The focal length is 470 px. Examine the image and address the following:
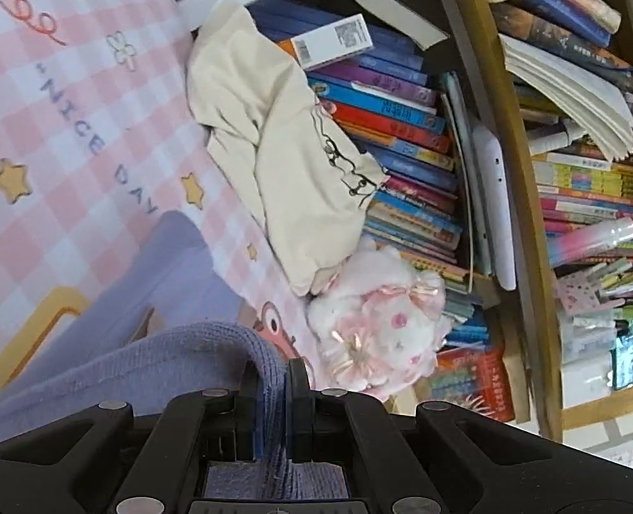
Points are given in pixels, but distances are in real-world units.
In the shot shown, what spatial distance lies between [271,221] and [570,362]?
20.54 inches

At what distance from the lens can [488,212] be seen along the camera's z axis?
22.76 inches

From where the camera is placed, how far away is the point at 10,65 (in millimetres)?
222

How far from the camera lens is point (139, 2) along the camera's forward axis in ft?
1.274

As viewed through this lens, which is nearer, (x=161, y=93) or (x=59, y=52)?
(x=59, y=52)

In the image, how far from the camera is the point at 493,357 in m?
0.788

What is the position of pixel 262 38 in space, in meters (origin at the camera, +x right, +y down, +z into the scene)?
(-0.058, -0.245, 0.485)

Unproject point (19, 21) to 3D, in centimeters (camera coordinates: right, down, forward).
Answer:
(-18.9, -15.4, 23.2)

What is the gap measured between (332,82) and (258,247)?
0.802ft

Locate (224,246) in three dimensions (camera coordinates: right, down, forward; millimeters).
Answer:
(-86, -9, 437)

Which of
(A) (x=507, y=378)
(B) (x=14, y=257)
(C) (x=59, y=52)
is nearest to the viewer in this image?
(B) (x=14, y=257)

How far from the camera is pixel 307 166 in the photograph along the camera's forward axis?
54.5cm

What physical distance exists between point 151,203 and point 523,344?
2.318 ft

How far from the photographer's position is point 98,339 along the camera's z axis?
230mm

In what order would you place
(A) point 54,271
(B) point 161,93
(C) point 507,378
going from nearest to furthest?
(A) point 54,271, (B) point 161,93, (C) point 507,378

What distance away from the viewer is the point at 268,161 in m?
0.511

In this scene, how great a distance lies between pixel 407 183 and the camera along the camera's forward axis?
2.113 feet

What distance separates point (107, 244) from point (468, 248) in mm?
532

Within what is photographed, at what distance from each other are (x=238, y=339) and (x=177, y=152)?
0.998 ft

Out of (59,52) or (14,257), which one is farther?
(59,52)

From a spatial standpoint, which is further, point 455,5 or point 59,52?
point 455,5

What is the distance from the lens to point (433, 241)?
696mm

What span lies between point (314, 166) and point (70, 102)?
32.1 cm
